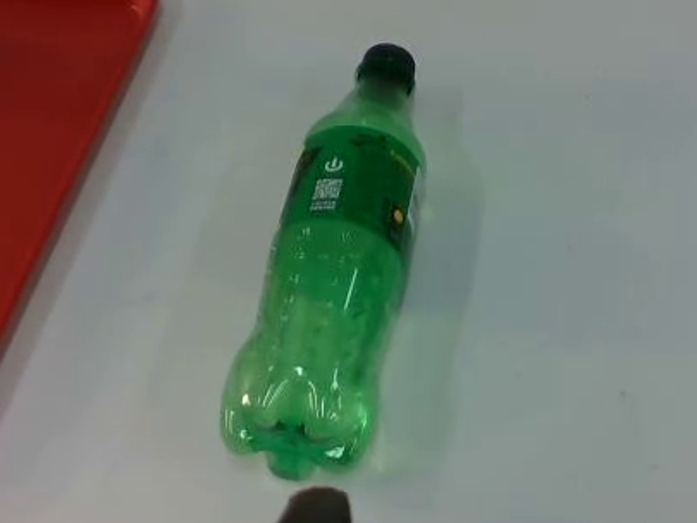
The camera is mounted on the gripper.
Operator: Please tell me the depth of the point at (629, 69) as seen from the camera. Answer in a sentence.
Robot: The z-distance from the camera to the point at (629, 69) is 60.1 cm.
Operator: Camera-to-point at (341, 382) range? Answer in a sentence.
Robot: The point at (341, 382) lies at roughly 42.1 cm from the camera.
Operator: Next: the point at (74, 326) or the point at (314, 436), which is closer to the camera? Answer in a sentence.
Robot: In this photo, of the point at (74, 326) and the point at (314, 436), the one closer to the camera is the point at (314, 436).
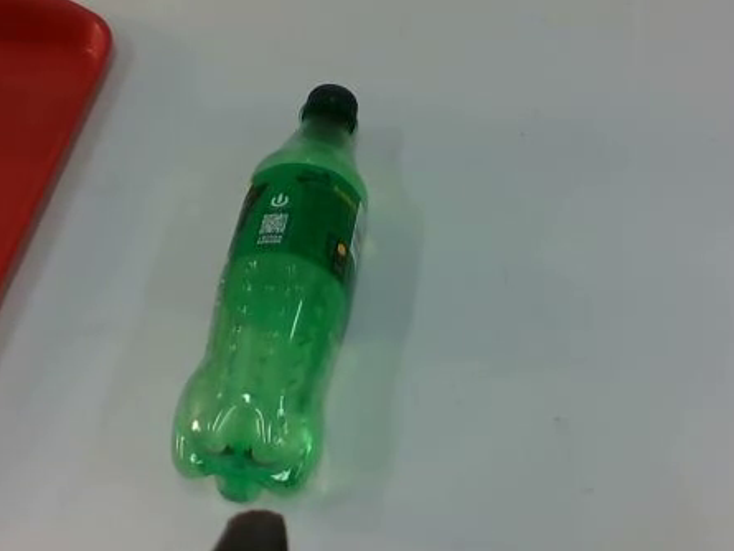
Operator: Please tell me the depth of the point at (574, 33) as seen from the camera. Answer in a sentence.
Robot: The z-distance from the camera to the point at (574, 33) is 66.4 cm.
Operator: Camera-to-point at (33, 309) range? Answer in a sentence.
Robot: The point at (33, 309) lies at roughly 50.5 cm from the camera.
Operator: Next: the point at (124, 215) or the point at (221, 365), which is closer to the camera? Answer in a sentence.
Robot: In this photo, of the point at (124, 215) and the point at (221, 365), the one closer to the camera is the point at (221, 365).
